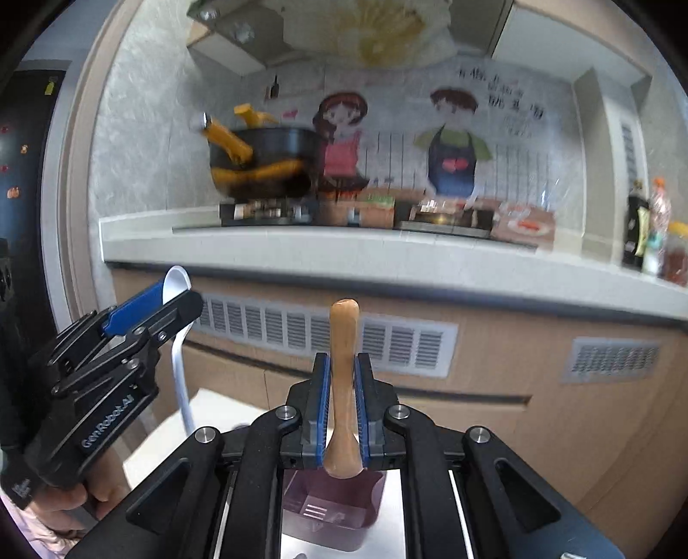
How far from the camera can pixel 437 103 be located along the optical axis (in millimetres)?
656

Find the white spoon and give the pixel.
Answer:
[177,282]

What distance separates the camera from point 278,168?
1.628 ft

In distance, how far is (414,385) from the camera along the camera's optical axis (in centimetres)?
34.0

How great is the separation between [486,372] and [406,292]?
16.0cm

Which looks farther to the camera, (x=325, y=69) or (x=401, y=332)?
(x=325, y=69)

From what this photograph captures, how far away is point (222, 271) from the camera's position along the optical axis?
1.235 feet

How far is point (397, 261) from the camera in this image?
0.28 metres

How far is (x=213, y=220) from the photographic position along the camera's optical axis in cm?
84.8

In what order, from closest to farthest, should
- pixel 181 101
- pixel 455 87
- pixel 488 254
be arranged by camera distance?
pixel 488 254 → pixel 181 101 → pixel 455 87

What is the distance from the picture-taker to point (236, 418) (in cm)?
40.4

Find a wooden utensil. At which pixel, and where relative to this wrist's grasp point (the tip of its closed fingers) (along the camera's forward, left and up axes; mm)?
(343, 370), offset (-1, 1, -2)

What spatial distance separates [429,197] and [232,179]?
0.57 metres

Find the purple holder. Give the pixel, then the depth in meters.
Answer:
(331, 512), 0.230 meters

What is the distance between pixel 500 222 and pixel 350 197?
49.7 centimetres

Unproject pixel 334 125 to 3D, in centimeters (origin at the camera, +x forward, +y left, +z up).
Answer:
(76.7, 2.6, 55.9)

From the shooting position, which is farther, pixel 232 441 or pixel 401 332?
pixel 401 332

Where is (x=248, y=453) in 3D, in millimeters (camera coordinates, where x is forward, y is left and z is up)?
(61, 26, -45)

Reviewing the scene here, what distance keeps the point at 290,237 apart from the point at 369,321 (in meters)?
0.14

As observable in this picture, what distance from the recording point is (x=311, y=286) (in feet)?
1.12
